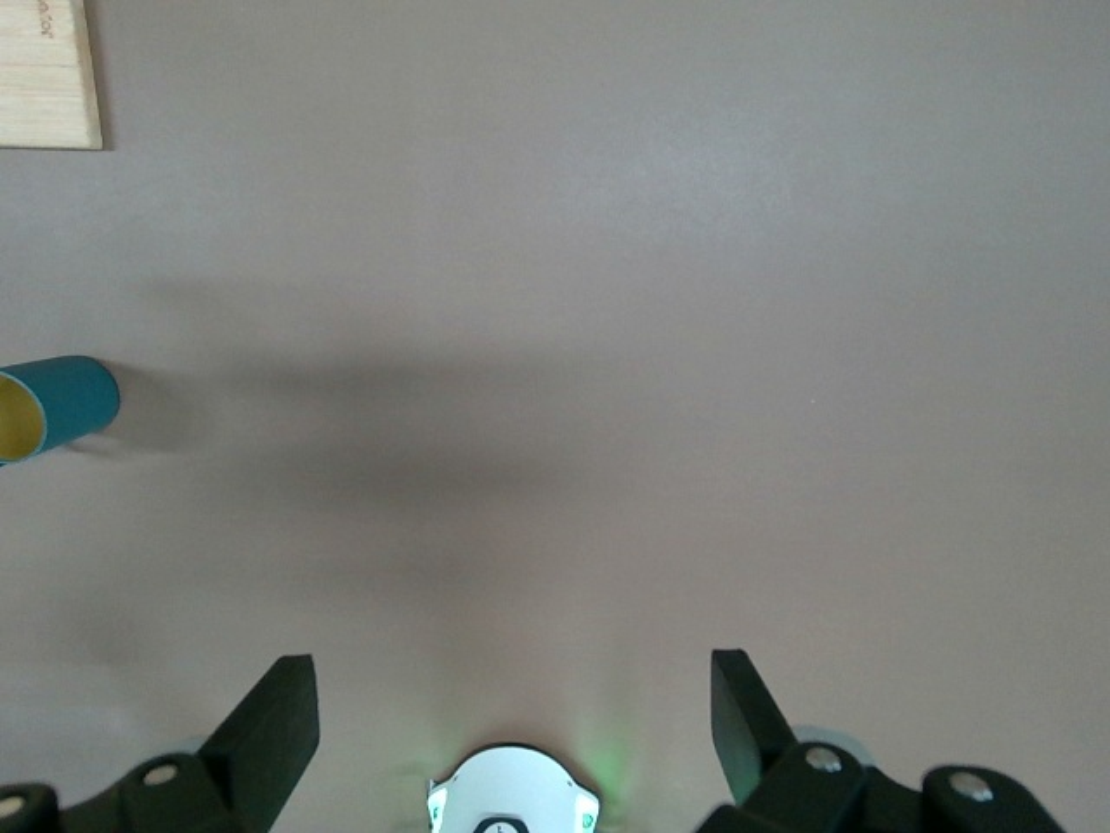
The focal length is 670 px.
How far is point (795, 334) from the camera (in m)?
0.607
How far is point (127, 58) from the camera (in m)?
0.570
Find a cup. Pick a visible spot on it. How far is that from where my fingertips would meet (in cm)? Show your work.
Where the fingertips would meet: pixel (515, 663), depth ≈ 16.4 cm
Cup: pixel (56, 408), depth ≈ 55.9 cm
Forward = object depth - fingertip depth = 55.9 - 16.4 = 39.5 cm
Right of the fingertips ≈ -41.2 cm
Down from the fingertips ≈ -6.9 cm
Distance = √(forward² + right² + down²) = √(39.5² + (-41.2)² + (-6.9)²) = 57.5 cm
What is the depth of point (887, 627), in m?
0.676
